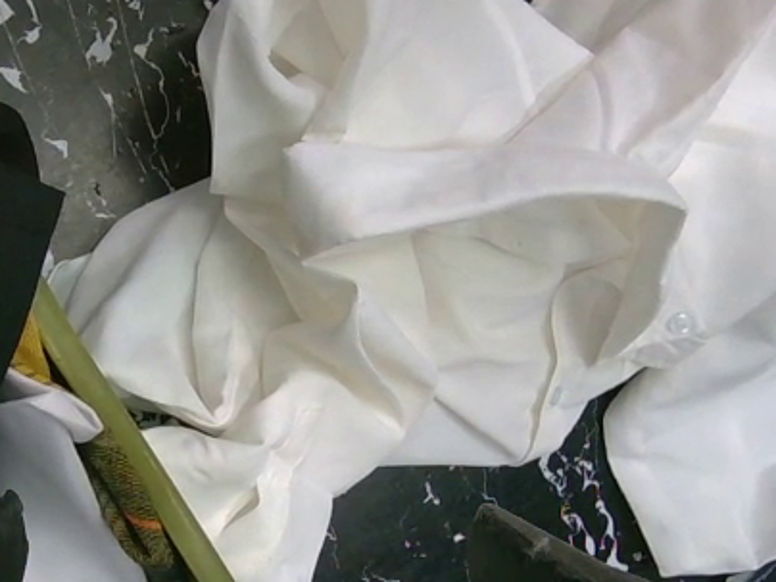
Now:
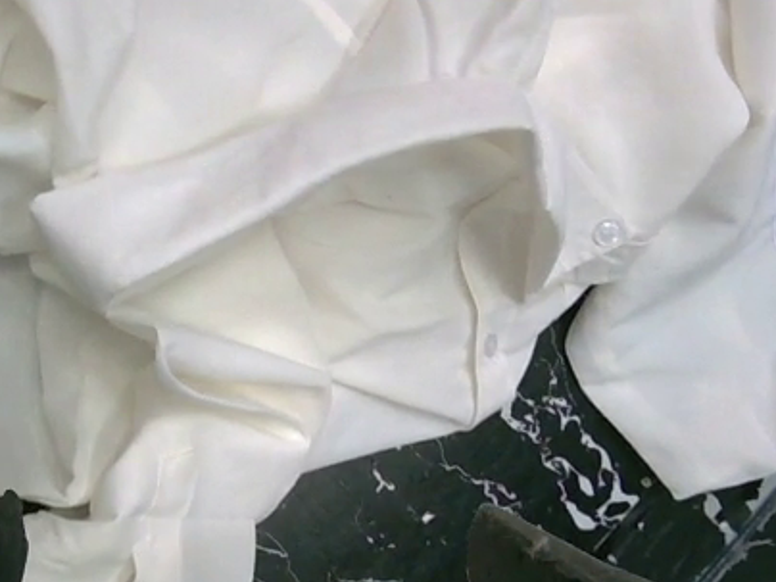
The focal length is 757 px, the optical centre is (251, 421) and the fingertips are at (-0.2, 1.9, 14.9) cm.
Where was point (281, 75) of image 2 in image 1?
[480, 114]
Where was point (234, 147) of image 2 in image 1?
[451, 155]
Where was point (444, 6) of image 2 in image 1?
[620, 98]
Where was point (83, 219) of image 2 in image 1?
[331, 173]
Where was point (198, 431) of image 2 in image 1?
[329, 393]
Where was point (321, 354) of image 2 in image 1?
[434, 360]
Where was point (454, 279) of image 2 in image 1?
[542, 330]
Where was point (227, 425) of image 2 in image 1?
[349, 397]
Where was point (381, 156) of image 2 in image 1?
[576, 195]
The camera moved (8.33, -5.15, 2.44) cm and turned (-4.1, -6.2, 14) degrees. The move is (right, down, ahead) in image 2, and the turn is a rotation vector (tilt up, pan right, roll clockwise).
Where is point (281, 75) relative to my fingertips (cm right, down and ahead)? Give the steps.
Match in image 1: (480, 114)
Lens distortion: small
Without the rotation = (480, 114) rotated by (4.1, 6.2, -14) degrees = (487, -24)
Parallax in x = 487 - 281 = 206 px
Pixels from centre = 487 - 251 = 236 px
Depth = (focal length × move right - pixels from centre × move ahead) / parallax = (757 × 8.33 - 236 × 2.44) / 206 = (6305.81 - 575.84) / 206 = 5729.97 / 206 = 27.8 cm
Right of the camera = (x - centre x) × depth / focal length = (281 - 251) × 27.8 / 757 = 1.1 cm
Down from the camera = (y - centre y) × depth / focal length = (75 - 421) × 27.8 / 757 = -12.7 cm
From the fingertips = (right, down, depth) - fingertips = (1.1, -12.7, 27.8) - (-0.2, 1.9, 14.9) = (1.3, -14.6, 12.9) cm
Between the fingers? no
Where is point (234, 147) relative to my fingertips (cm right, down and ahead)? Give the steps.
Match in image 1: (451, 155)
Lens distortion: small
Without the rotation = (451, 155) rotated by (4.1, 6.2, -14) degrees = (466, 30)
Parallax in x = 466 - 234 = 232 px
Pixels from centre = 466 - 251 = 215 px
Depth = (focal length × move right - pixels from centre × move ahead) / parallax = (757 × 8.33 - 215 × 2.44) / 232 = (6305.81 - 524.6) / 232 = 5781.21 / 232 = 24.9 cm
Right of the camera = (x - centre x) × depth / focal length = (234 - 251) × 24.9 / 757 = -0.6 cm
Down from the camera = (y - centre y) × depth / focal length = (147 - 421) × 24.9 / 757 = -9.0 cm
From the fingertips = (right, down, depth) - fingertips = (-0.6, -9.0, 24.9) - (-0.2, 1.9, 14.9) = (-0.4, -10.9, 10.0) cm
Between the fingers? no
